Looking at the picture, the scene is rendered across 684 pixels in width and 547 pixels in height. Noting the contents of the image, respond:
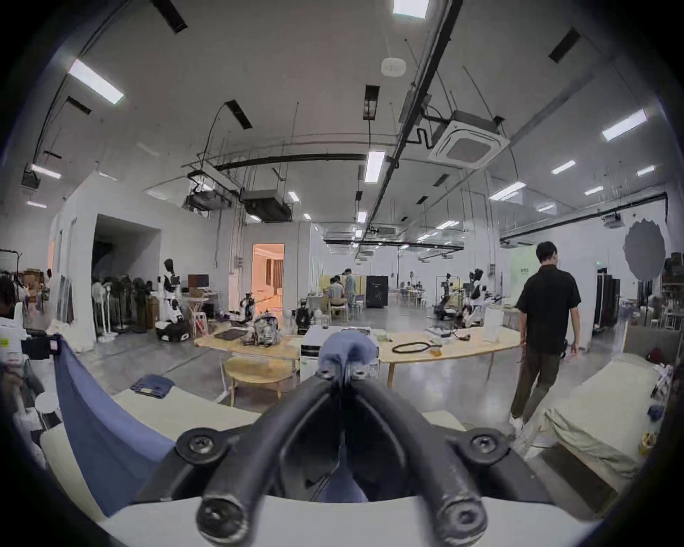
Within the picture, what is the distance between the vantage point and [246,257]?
6321 millimetres

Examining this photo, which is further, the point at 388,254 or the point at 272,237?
the point at 388,254

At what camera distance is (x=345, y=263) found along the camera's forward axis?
8226 millimetres

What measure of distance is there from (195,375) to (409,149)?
703.8cm

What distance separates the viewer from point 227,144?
4.601 metres

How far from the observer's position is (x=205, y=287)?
488.9cm

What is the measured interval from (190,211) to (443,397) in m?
6.868

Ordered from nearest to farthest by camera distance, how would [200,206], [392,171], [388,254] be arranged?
[392,171] → [200,206] → [388,254]

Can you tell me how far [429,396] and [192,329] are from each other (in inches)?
175.79

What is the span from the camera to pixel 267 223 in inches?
250.37

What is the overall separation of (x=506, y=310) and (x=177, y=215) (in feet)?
27.229

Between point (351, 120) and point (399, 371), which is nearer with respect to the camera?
point (399, 371)

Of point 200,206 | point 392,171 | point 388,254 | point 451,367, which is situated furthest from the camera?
point 388,254

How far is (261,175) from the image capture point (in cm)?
663.1

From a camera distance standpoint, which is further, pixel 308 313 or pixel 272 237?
pixel 272 237

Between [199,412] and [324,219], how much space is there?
9.016 meters

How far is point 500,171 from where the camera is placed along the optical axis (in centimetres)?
507.3

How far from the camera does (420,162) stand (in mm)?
5726

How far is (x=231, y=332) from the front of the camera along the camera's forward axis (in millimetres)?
1815

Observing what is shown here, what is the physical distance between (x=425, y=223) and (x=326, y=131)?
19.084 feet

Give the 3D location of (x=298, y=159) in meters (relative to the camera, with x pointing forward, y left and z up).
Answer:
(3.585, 0.876, 2.286)

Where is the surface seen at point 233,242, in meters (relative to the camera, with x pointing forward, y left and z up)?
(5.743, 3.399, 0.971)

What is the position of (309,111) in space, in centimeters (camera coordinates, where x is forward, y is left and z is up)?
(376.6, 78.4, 382.7)
